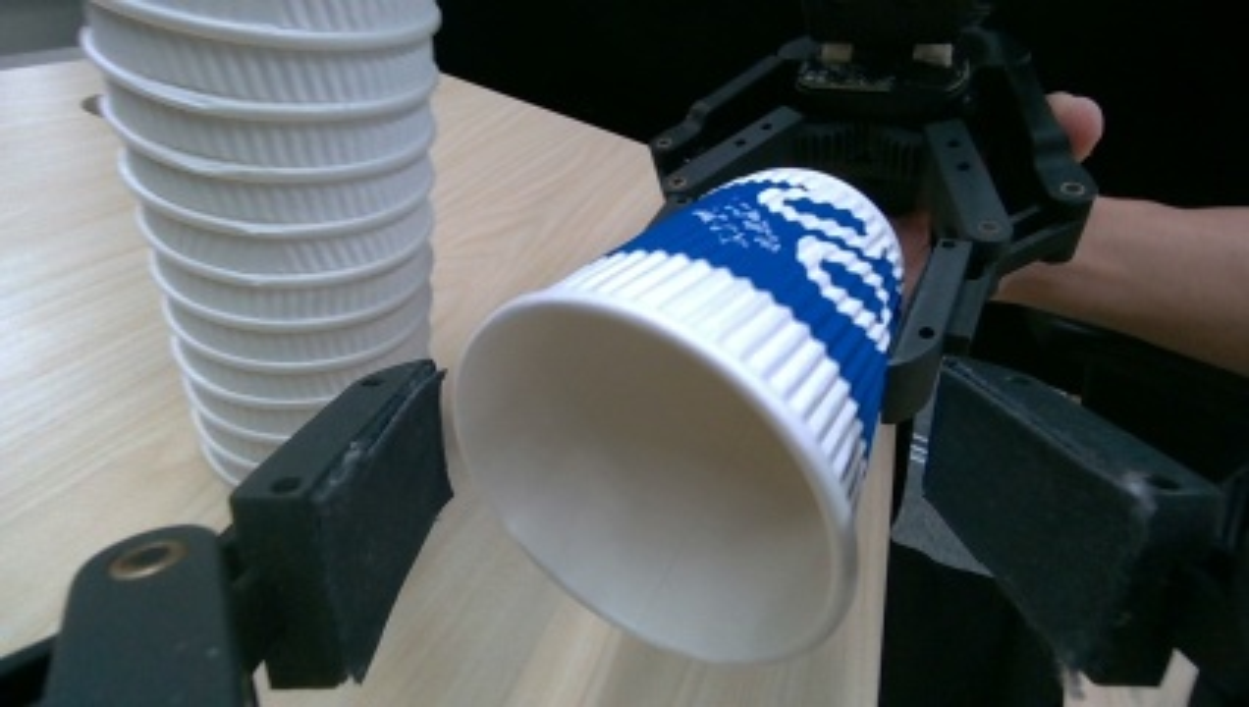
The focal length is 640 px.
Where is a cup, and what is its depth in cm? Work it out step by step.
Position in the image: (584, 422)
Edges: (630, 627), (698, 202)
Size in the image = sqrt((698 - 630)**2 + (627 - 202)**2) = 430 px
Real size ~ 8.0 cm
Depth = focal length * real size / size in the image = 640 * 8.0 / 430 = 11.9 cm
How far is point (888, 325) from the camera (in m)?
0.12
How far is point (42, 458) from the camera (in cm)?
20.9
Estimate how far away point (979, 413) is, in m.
0.07
